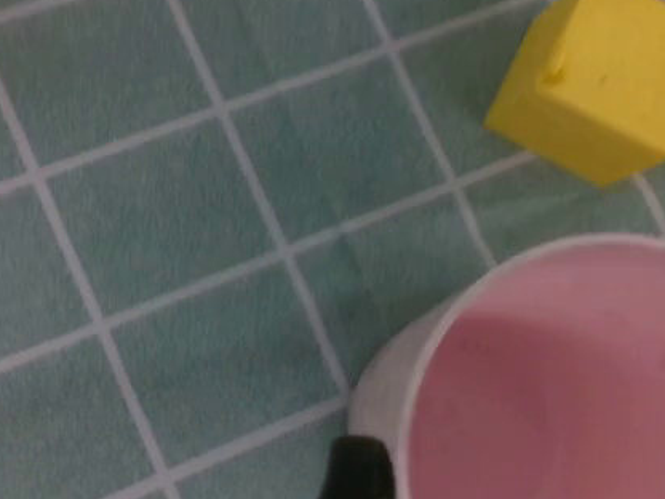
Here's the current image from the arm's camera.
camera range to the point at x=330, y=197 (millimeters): 255
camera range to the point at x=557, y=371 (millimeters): 238
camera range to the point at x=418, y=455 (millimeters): 240
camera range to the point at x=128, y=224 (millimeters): 243
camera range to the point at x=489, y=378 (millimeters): 245
